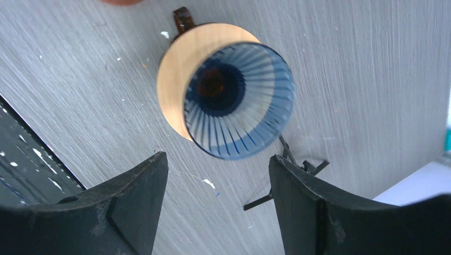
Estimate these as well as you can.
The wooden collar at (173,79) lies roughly four inches from the fingertips.
